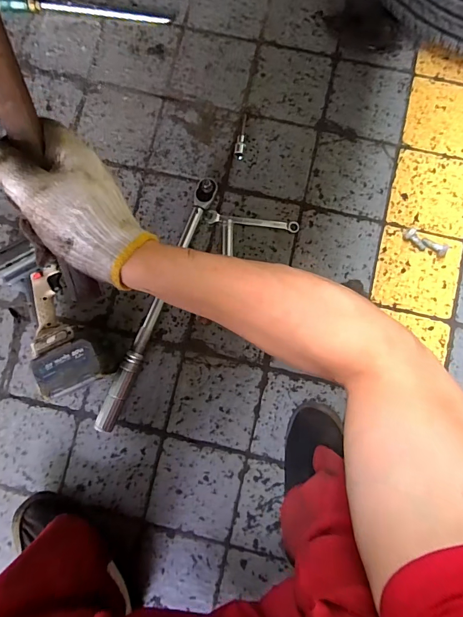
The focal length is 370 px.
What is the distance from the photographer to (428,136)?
0.71 meters

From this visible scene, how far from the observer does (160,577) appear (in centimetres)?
63.7

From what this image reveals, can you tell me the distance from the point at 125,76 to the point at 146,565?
0.91 metres

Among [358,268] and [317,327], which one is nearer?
[317,327]

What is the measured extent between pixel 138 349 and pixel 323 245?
1.271 feet

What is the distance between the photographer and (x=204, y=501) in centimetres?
64.7

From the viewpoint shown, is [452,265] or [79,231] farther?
[452,265]

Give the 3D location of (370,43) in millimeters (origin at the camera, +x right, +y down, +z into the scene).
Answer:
(270, -518, 723)

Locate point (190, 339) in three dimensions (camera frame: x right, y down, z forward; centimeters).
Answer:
(-7.5, 5.6, 67.7)

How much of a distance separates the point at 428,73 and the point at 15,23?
0.83 metres

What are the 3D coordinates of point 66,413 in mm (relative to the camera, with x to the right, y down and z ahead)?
(-297, 188, 667)

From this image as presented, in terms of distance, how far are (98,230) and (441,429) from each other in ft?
0.92

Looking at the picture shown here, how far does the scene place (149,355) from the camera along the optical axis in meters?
0.68

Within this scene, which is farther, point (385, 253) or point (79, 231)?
point (385, 253)

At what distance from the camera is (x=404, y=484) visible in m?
0.22

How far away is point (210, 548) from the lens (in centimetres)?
64.0

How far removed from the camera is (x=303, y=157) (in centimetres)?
70.8

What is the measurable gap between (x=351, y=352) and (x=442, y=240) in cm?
51.8

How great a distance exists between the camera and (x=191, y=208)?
2.306 ft

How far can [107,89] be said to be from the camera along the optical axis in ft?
2.40

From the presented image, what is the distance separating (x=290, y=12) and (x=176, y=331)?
672mm
